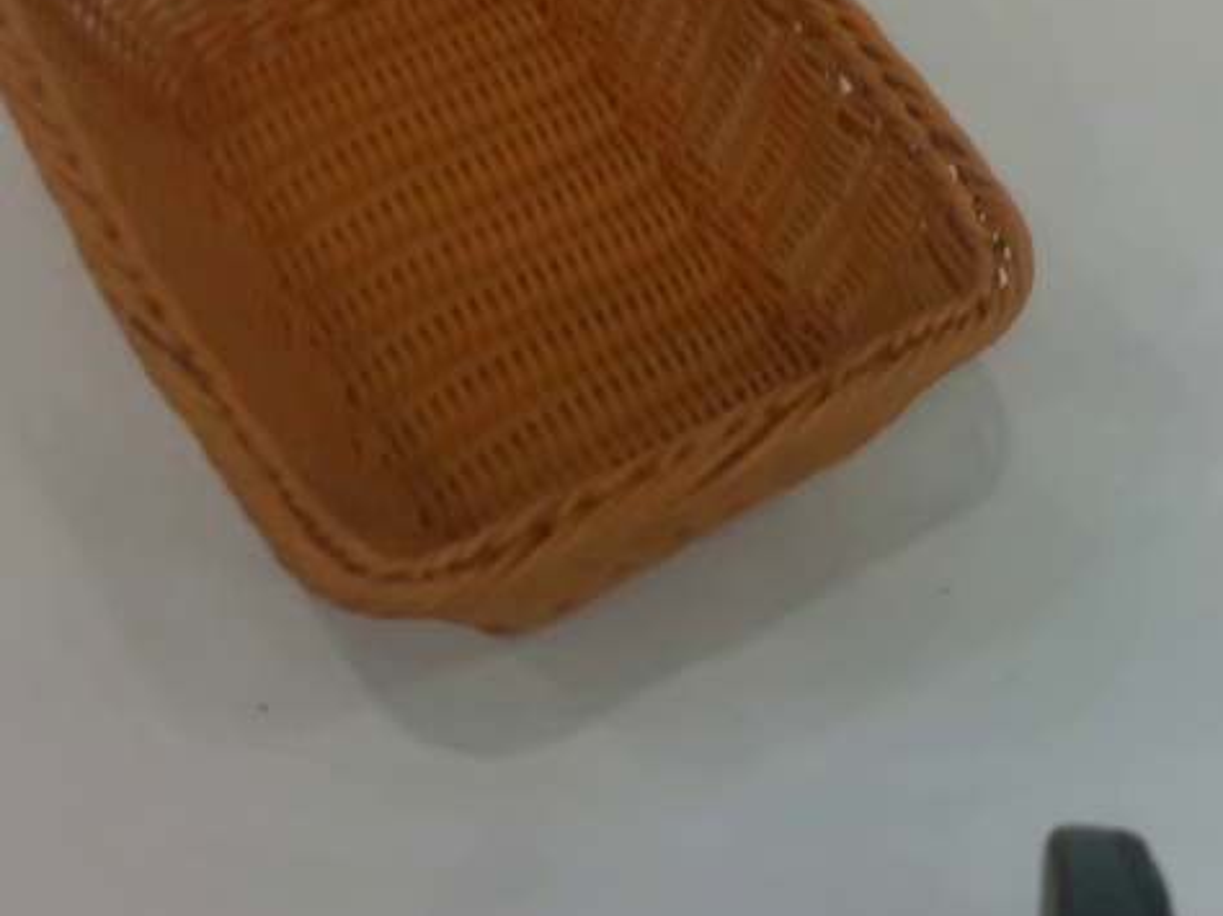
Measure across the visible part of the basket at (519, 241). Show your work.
Real size ≈ 21.8 cm
Opposite edges: (96, 274), (1030, 274)
Size in the image = 1030 - 96 = 934 px
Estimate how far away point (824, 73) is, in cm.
42.7
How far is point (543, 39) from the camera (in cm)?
51.2
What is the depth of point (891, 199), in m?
0.424
